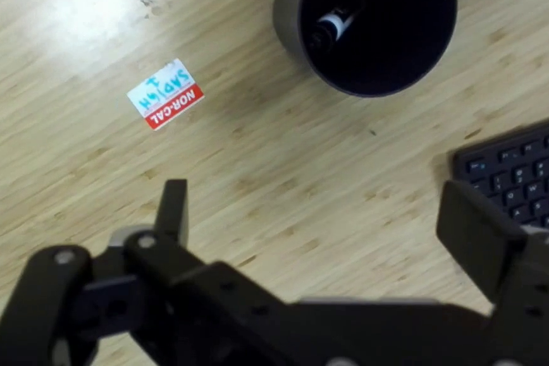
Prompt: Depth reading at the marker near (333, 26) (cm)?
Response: Roughly 27.8 centimeters

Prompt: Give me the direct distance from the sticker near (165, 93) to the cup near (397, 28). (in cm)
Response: Roughly 17.7 centimeters

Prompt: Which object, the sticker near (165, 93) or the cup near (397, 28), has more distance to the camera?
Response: The sticker

